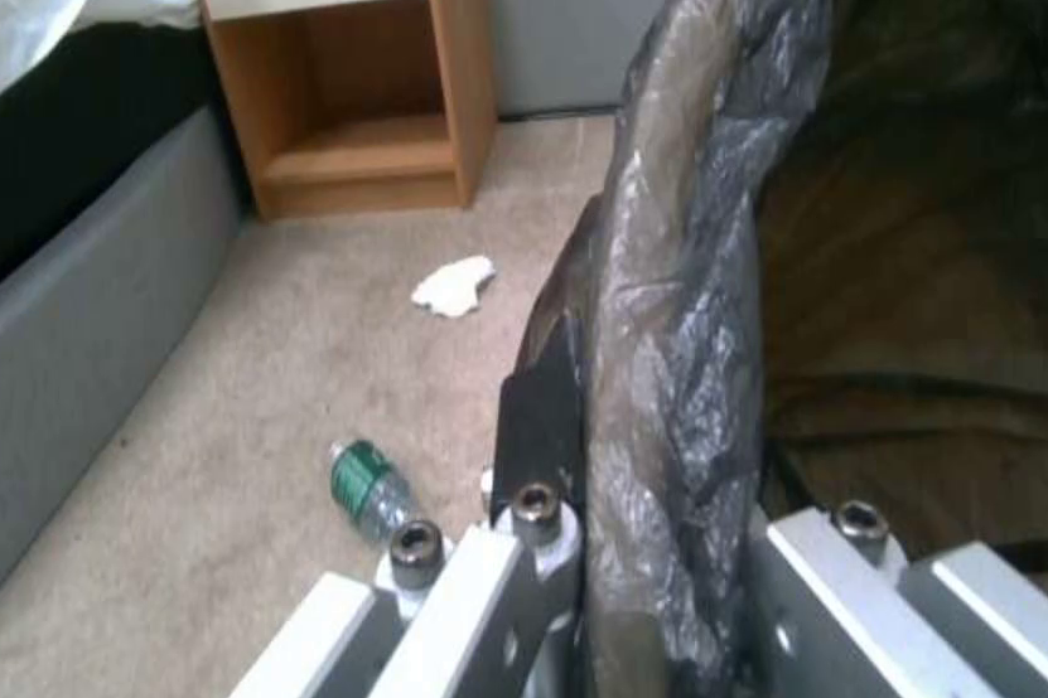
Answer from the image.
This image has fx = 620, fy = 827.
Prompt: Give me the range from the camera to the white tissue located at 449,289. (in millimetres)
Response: 908 millimetres

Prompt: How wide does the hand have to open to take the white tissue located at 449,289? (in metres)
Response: 0.114 metres

